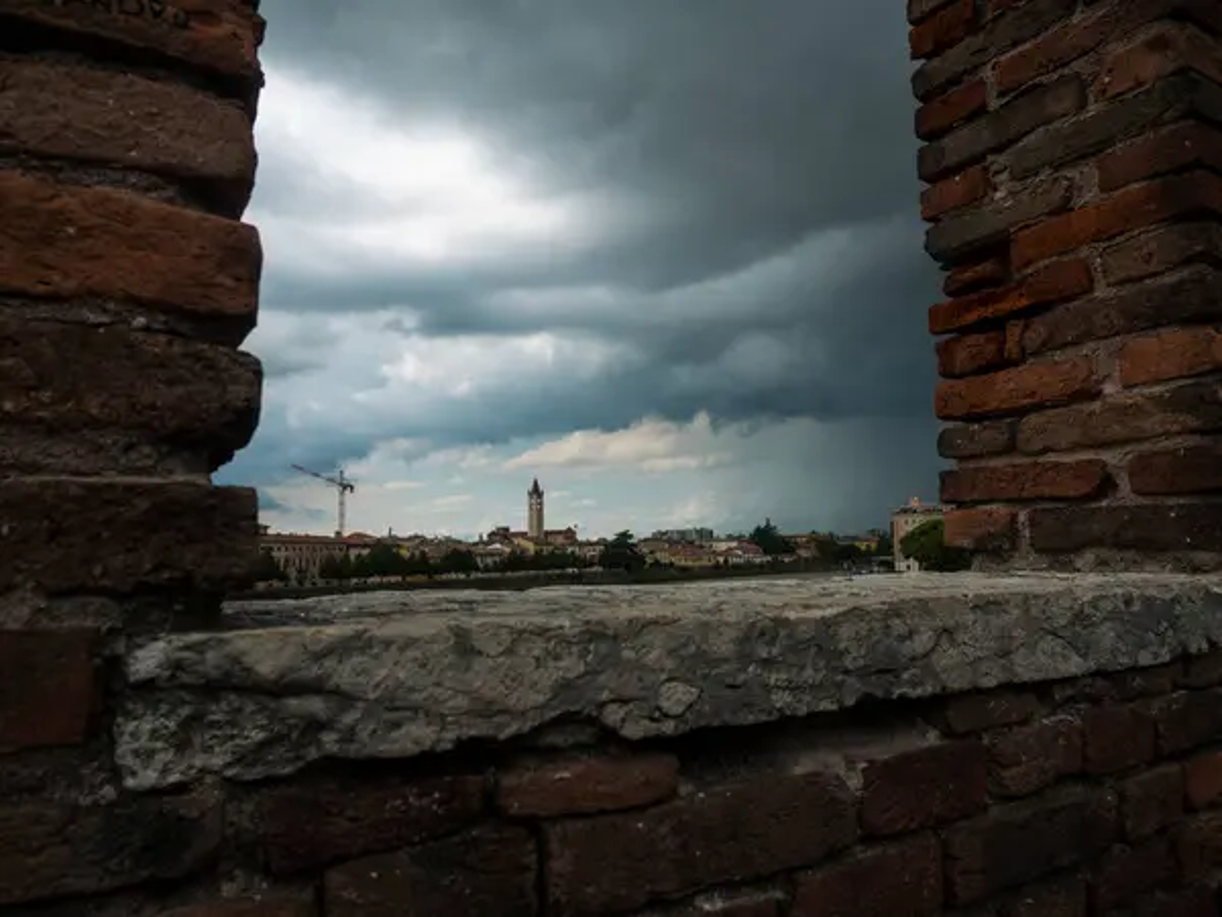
> What's the biggest dimension of the weathered brick near x=359, y=816?
A) 0.45 metres B) 0.24 metres
B) 0.24 metres
> How far into the scene is the weathered brick near x=359, y=816, counting from the camera?
A) 0.44 metres B) 0.63 metres C) 0.92 metres D) 1.35 metres
D) 1.35 metres
